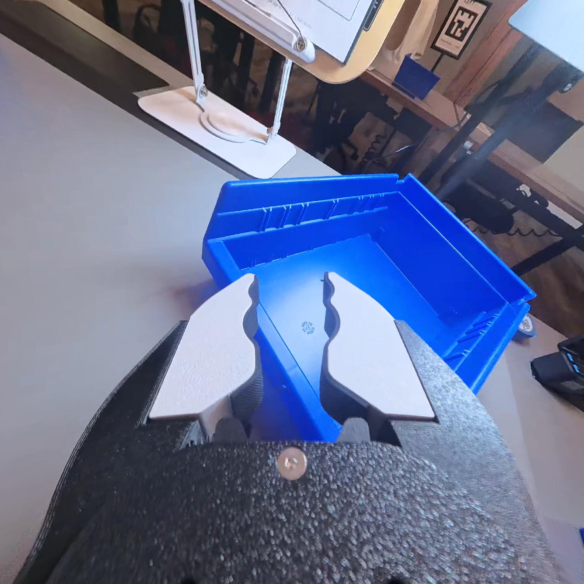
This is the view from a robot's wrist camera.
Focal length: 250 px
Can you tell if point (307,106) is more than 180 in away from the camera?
No
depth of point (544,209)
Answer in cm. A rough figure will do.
Point (544,209) is at a depth of 138 cm.
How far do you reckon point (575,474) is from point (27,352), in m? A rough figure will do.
The direct distance between point (575,474) and point (27,352) works out to 0.64 m.
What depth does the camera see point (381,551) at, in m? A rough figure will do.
Relative to the camera, point (381,551) sits at a depth of 0.04 m.
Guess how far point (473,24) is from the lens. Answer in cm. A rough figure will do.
Relative to the camera, point (473,24) sits at a depth of 179 cm.
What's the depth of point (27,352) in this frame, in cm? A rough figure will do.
The camera is separated from point (27,352) by 17 cm.
